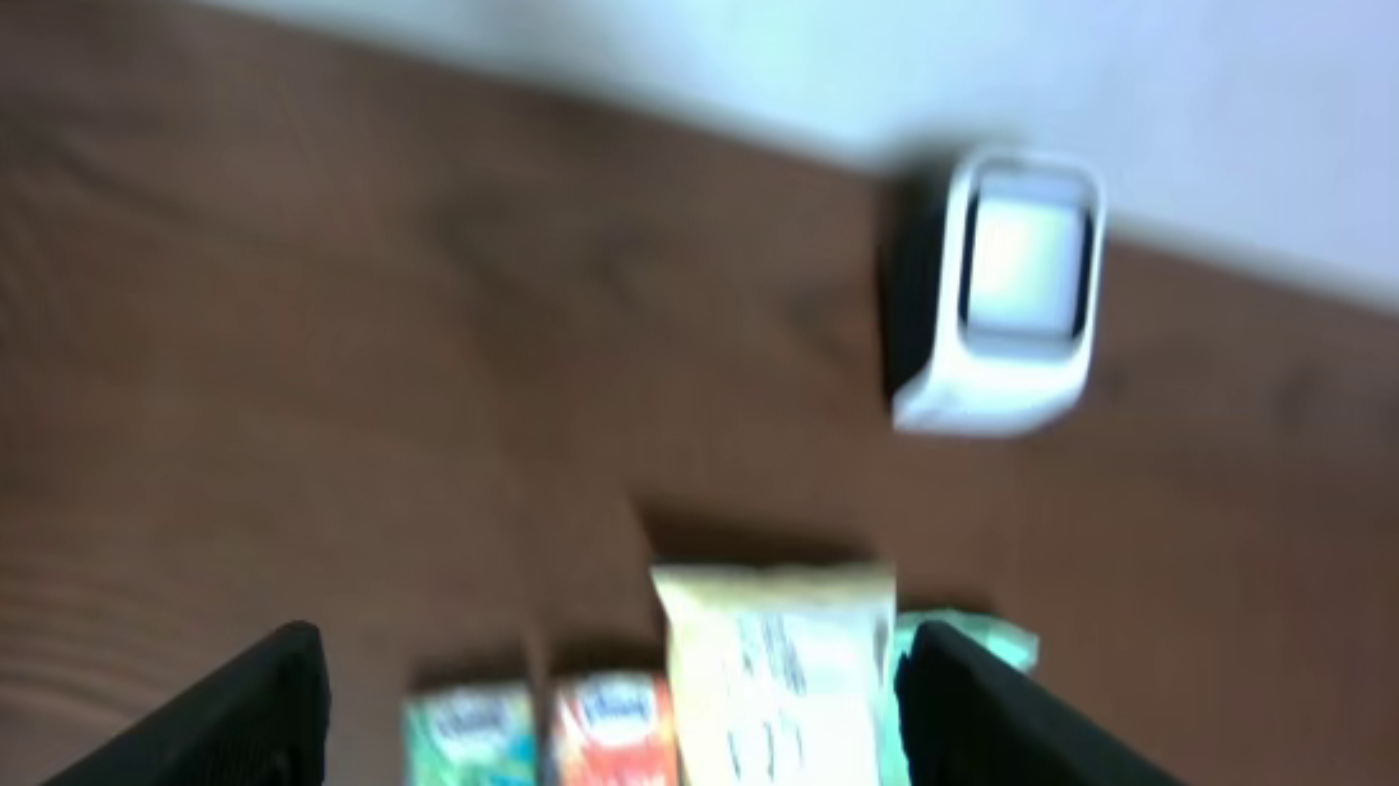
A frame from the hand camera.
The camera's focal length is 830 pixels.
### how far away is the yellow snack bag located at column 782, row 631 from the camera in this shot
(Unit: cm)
Approximately 34.2 centimetres.

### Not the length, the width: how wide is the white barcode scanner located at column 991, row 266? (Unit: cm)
10.7 centimetres, roughly.

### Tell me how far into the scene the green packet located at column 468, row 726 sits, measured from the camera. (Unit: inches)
It's roughly 13.3 inches from the lens.

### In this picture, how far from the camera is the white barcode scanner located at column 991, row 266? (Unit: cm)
Looks like 39.8 centimetres.

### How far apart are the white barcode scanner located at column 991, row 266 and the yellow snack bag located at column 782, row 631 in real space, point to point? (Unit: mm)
About 202 millimetres.

